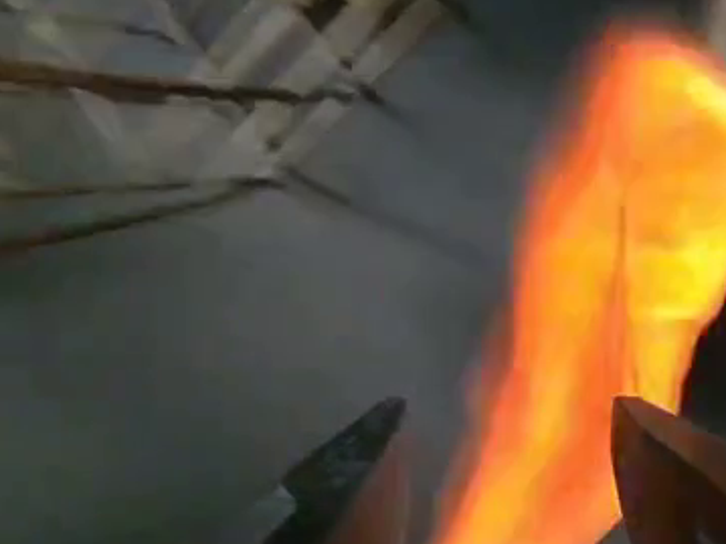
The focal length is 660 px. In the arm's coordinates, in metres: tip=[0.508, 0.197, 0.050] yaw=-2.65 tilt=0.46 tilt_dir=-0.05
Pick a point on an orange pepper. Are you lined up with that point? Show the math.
Orange pepper: pixel (631, 251)
Spot straight below the gripper: (546, 404)
Offset right in the image ≈ 0.013 m
Offset up in the image ≈ 0.028 m
Image right, in the arm's axes = (cos(yaw), sin(yaw)) = (cos(-2.65), sin(-2.65)) = (-0.882, -0.472)
Image up, in the arm's axes = (-sin(yaw), cos(yaw)) = (0.472, -0.882)
Move = offset right * image right + offset up * image up = 0.013 * (-0.882, -0.472) + 0.028 * (0.472, -0.882) = (0.002, -0.031) m
Target = tip + move = (0.508, 0.197) + (0.002, -0.031) = (0.510, 0.166) m
Distance to move = sqrt(0.002^2 + (-0.031)^2) = 0.031 m
Lined up (within 0.02 m)? 0.031 >= 0.02, so no
